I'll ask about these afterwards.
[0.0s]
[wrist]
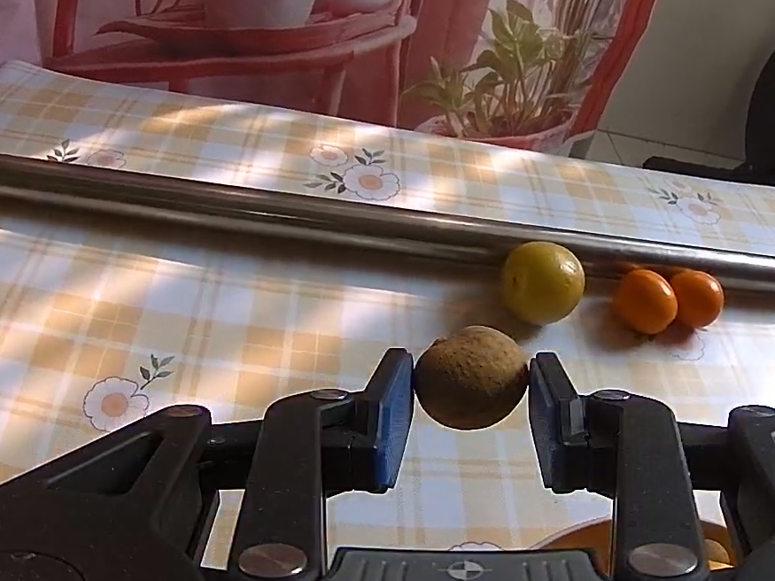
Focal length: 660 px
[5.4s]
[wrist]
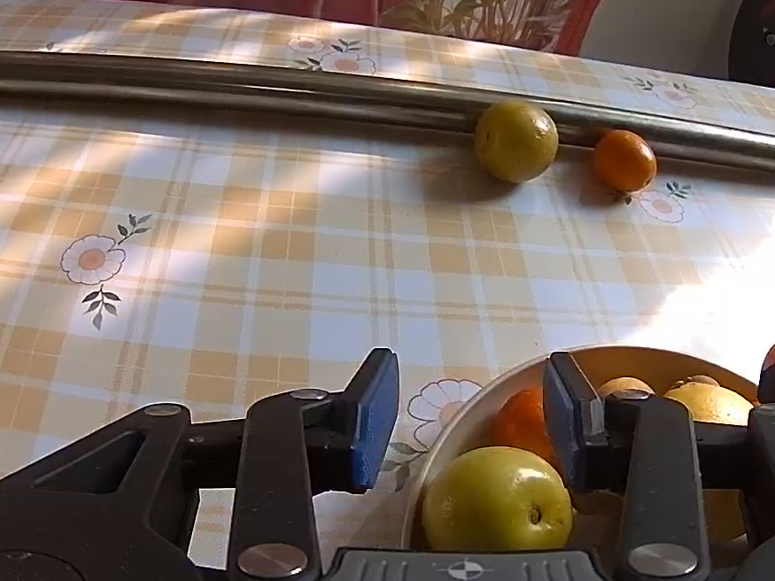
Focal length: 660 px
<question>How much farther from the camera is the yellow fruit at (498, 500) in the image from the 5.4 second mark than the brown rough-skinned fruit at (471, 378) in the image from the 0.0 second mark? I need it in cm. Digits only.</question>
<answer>4.5</answer>
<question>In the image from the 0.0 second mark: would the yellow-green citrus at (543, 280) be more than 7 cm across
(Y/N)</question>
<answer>N</answer>
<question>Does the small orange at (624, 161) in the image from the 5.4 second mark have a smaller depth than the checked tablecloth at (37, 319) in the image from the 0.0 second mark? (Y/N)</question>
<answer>N</answer>
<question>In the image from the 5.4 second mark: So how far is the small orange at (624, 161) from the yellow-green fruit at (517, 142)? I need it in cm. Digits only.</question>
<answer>7.2</answer>
